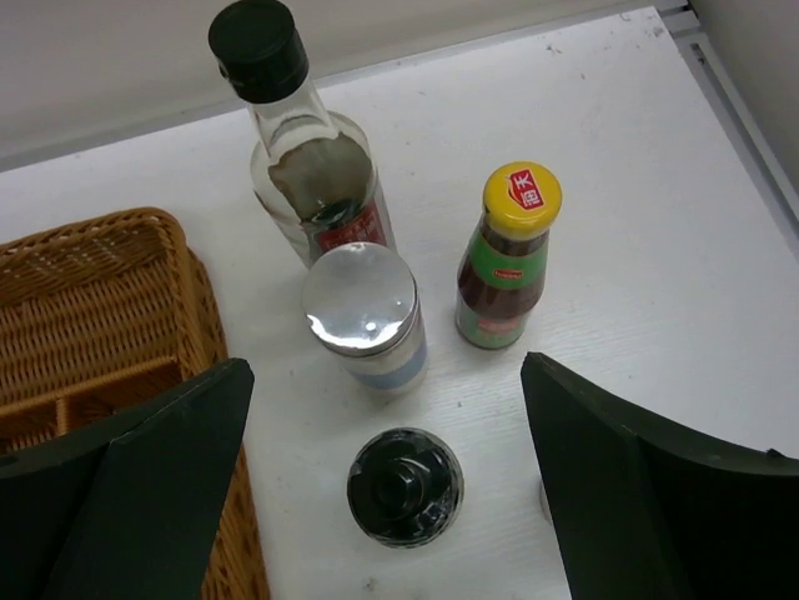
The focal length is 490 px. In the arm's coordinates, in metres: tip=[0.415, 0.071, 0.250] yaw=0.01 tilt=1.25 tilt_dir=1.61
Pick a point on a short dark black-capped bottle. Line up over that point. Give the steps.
Short dark black-capped bottle: at (406, 485)
Where the gripper would land: (418, 424)
Error right in the picture ≈ -0.005 m
Error up in the picture ≈ -0.031 m
Picture right, in the arm's axes = (cos(yaw), sin(yaw)) = (cos(0.01), sin(0.01)) = (1.000, 0.010)
Picture up, in the arm's axes = (-sin(yaw), cos(yaw)) = (-0.010, 1.000)
Move = error right × picture right + error up × picture up = -0.005 × (1.000, 0.010) + (-0.031) × (-0.010, 1.000) = (-0.005, -0.031) m
New position = tip + move = (0.415, 0.071) + (-0.005, -0.031) = (0.410, 0.040) m
Distance to move = √((-0.005)² + (-0.031)²) = 0.031 m
Lined up already (within 0.02 m)? 0.031 ≥ 0.02, so no
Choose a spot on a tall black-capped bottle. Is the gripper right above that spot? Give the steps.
Tall black-capped bottle: at (301, 139)
Where the gripper would land: (418, 424)
Error right in the picture ≈ -0.038 m
Error up in the picture ≈ 0.105 m
Picture right, in the arm's axes = (cos(yaw), sin(yaw)) = (cos(0.01), sin(0.01)) = (1.000, 0.010)
Picture up, in the arm's axes = (-sin(yaw), cos(yaw)) = (-0.010, 1.000)
Move = error right × picture right + error up × picture up = -0.038 × (1.000, 0.010) + 0.105 × (-0.010, 1.000) = (-0.039, 0.105) m
New position = tip + move = (0.415, 0.071) + (-0.039, 0.105) = (0.376, 0.176) m
Distance to move = √((-0.039)² + 0.105²) = 0.112 m
Lined up (within 0.02 m)? 0.112 ≥ 0.02, so no
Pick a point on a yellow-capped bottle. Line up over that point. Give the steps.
Yellow-capped bottle: at (506, 256)
Where the gripper would land: (418, 424)
Error right in the picture ≈ 0.048 m
Error up in the picture ≈ 0.069 m
Picture right, in the arm's axes = (cos(yaw), sin(yaw)) = (cos(0.01), sin(0.01)) = (1.000, 0.010)
Picture up, in the arm's axes = (-sin(yaw), cos(yaw)) = (-0.010, 1.000)
Move = error right × picture right + error up × picture up = 0.048 × (1.000, 0.010) + 0.069 × (-0.010, 1.000) = (0.047, 0.069) m
New position = tip + move = (0.415, 0.071) + (0.047, 0.069) = (0.462, 0.140) m
Distance to move = √(0.047² + 0.069²) = 0.083 m
Lined up already (within 0.02 m)? 0.083 ≥ 0.02, so no
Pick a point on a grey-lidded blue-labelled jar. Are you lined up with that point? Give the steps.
Grey-lidded blue-labelled jar: at (363, 314)
Where the gripper would land: (418, 424)
Error right in the picture ≈ -0.021 m
Error up in the picture ≈ 0.045 m
Picture right, in the arm's axes = (cos(yaw), sin(yaw)) = (cos(0.01), sin(0.01)) = (1.000, 0.010)
Picture up, in the arm's axes = (-sin(yaw), cos(yaw)) = (-0.010, 1.000)
Move = error right × picture right + error up × picture up = -0.021 × (1.000, 0.010) + 0.045 × (-0.010, 1.000) = (-0.021, 0.045) m
New position = tip + move = (0.415, 0.071) + (-0.021, 0.045) = (0.394, 0.116) m
Distance to move = √((-0.021)² + 0.045²) = 0.050 m
Lined up (within 0.02 m)? 0.050 ≥ 0.02, so no
